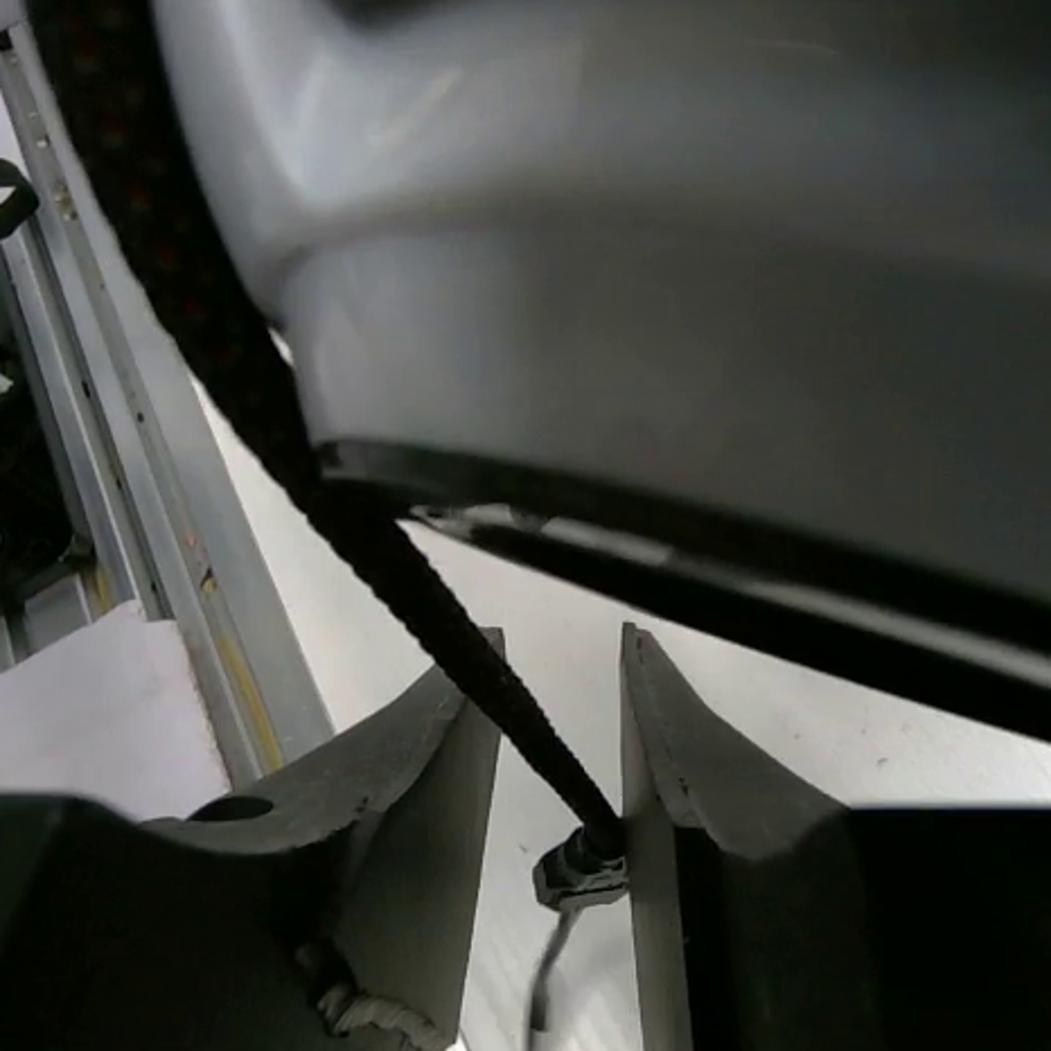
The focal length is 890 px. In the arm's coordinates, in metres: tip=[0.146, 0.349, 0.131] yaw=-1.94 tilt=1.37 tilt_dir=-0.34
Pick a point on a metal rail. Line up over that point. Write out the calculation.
Metal rail: at (145, 522)
Going straight down, the gripper lands at: (639, 800)
Gap right in the image ≈ -0.186 m
Gap up in the image ≈ 0.109 m
Image right, in the arm's axes = (cos(yaw), sin(yaw)) = (cos(-1.94), sin(-1.94)) = (-0.361, -0.933)
Image up, in the arm's axes = (-sin(yaw), cos(yaw)) = (0.933, -0.361)
Move = gap right × image right + gap up × image up = -0.186 × (-0.361, -0.933) + 0.109 × (0.933, -0.361) = (0.169, 0.134) m
New position = tip + move = (0.146, 0.349) + (0.169, 0.134) = (0.315, 0.483) m
Distance to move = √(0.169² + 0.134²) = 0.216 m
Lined up before moving (within 0.02 m)? 0.216 ≥ 0.02, so no
